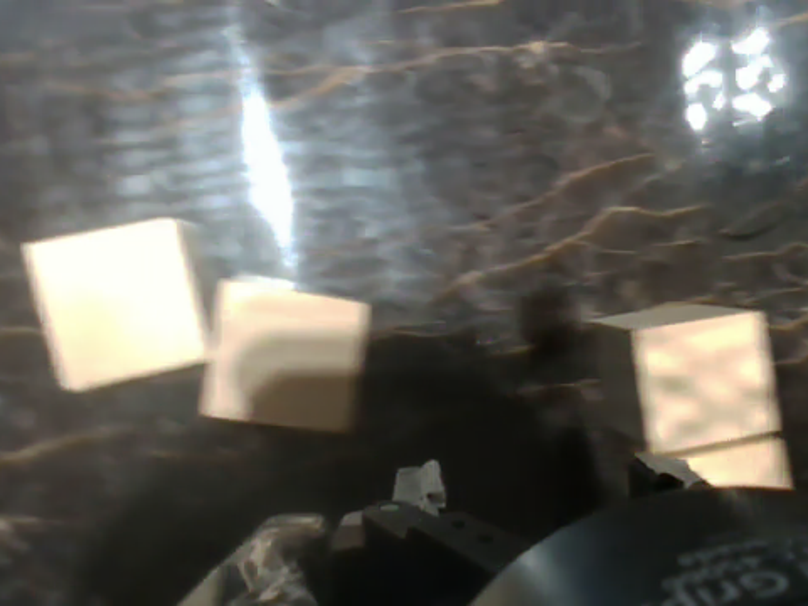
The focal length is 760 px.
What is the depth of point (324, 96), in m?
0.31
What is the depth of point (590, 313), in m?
0.34
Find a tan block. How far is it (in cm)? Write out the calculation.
Pixel: (685, 364)
Opposite edges: (603, 387), (772, 366)
Size in the image = √((772 − 603)² + (387 − 366)²) = 170 px
True size ≈ 6.6 cm
Distance = focal length × true size / size in the image = 760 × 6.6 / 170 = 29.5 cm
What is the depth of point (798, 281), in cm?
35.1
